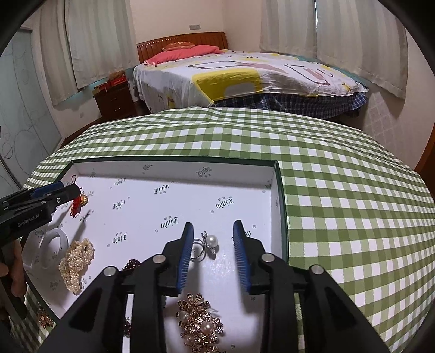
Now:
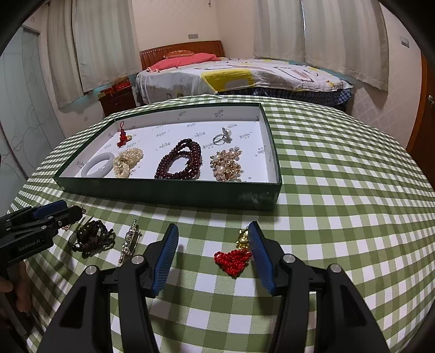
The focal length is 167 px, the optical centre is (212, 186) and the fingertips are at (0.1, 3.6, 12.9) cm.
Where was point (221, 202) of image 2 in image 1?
out of view
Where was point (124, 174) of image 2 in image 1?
[74, 286]
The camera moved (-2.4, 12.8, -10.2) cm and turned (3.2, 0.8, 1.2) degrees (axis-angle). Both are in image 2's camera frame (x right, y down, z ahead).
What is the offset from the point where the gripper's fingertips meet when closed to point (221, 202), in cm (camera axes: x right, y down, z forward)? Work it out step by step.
Same point in image 1: out of view, so can't triangulate
Depth by eye ≈ 14.5 cm
Right of the camera = (x − centre x) × depth / focal length = (221 − 212) × 14.5 / 167 = 0.8 cm
Down from the camera = (y − centre y) × depth / focal length = (202 − 186) × 14.5 / 167 = 1.4 cm
Offset = (right, down, depth) − fingertips = (0.8, 1.4, 14.5) − (0.1, 3.6, 12.9) = (0.7, -2.2, 1.6) cm
Between the fingers? no
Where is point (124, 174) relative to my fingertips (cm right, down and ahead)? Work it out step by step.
Same point in image 1: (74, 286)
Lens distortion: too large to triangulate
Depth by eye ≈ 20.0 cm
Right of the camera ≈ -11.7 cm
Down from the camera ≈ -1.6 cm
Offset = (right, down, depth) − fingertips = (-11.7, -1.6, 20.0) − (0.1, 3.6, 12.9) = (-11.8, -5.2, 7.1) cm
Between the fingers? no
